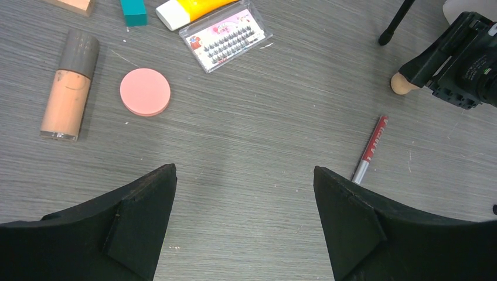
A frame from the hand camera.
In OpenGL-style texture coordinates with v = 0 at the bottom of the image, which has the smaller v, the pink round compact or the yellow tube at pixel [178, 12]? The pink round compact
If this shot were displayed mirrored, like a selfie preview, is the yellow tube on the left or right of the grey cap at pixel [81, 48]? Left
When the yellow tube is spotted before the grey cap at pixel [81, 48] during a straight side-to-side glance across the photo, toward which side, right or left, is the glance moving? Left
